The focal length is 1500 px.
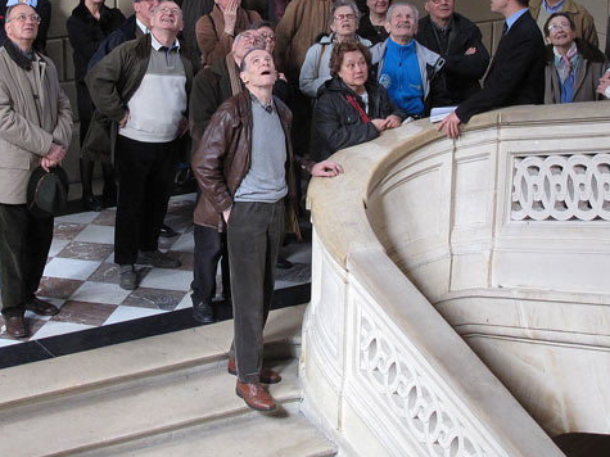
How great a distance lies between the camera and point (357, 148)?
301 inches

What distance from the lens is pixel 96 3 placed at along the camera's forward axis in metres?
9.36

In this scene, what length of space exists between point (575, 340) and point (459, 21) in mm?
2303

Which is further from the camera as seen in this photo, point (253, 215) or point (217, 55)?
point (217, 55)

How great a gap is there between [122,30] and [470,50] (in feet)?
6.94

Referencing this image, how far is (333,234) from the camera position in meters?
6.88

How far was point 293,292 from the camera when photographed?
8411 mm

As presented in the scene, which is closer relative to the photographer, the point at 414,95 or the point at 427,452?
the point at 427,452

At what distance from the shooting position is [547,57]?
8.10 metres

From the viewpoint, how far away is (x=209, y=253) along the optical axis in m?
7.72

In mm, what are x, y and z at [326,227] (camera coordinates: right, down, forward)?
(100, -4, 6942)

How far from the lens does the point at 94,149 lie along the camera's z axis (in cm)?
855

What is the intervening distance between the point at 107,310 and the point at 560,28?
9.59 ft

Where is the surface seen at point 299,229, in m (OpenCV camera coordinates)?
(-0.03, 0.00, 8.67)

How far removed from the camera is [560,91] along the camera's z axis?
27.5ft

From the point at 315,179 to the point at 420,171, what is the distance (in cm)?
56

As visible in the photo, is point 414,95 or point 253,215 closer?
point 253,215

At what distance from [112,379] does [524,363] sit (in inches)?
83.9

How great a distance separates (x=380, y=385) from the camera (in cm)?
664

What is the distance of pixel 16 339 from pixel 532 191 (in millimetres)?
2735

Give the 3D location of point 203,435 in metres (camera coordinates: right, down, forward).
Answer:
(-0.48, 0.98, 7.15)
